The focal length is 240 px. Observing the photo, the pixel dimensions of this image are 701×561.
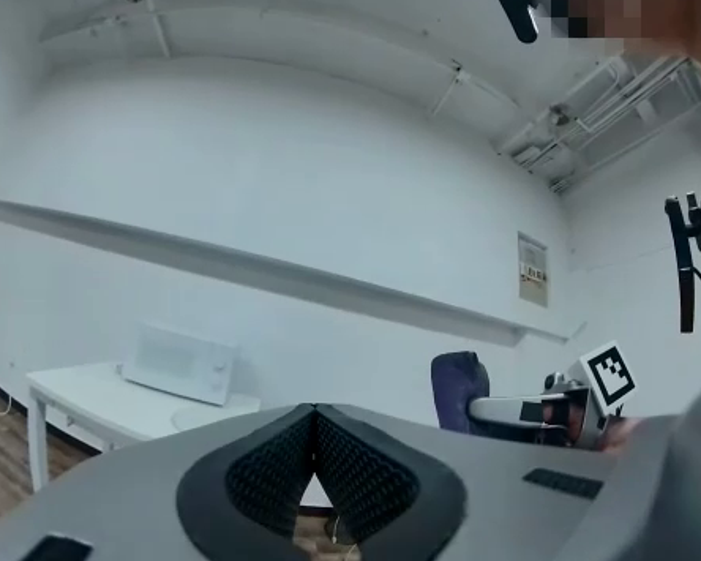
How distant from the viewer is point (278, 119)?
1.43 meters

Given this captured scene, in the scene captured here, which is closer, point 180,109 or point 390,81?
point 180,109

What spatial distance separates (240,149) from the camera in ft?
4.27

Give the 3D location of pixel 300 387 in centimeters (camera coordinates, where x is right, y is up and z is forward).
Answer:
(-27.5, -62.4, 127.9)

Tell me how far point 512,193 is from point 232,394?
8.620 ft

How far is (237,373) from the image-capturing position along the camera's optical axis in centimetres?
119.0

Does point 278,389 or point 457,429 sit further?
point 278,389

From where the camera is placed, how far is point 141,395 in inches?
24.99

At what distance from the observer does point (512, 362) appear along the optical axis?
1758mm

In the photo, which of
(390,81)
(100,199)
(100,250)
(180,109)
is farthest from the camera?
(390,81)

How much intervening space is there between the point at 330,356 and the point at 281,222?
833 mm

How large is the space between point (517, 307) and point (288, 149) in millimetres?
1986

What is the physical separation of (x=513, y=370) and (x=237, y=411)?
2043mm

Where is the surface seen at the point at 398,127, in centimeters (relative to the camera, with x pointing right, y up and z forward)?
(40.5, 119.5, 170.6)

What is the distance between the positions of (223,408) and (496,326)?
1933 millimetres

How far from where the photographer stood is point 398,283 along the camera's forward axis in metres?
1.41

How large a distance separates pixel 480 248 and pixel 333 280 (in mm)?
1095

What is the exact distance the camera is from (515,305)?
1680 millimetres

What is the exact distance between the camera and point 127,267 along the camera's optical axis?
1.10 meters

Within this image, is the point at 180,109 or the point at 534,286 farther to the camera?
the point at 534,286

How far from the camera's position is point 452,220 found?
163.9 cm

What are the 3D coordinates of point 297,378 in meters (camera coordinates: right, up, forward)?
(-0.295, -0.569, 1.286)

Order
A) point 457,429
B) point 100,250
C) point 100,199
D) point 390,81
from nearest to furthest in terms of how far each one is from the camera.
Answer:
point 457,429 → point 100,199 → point 100,250 → point 390,81
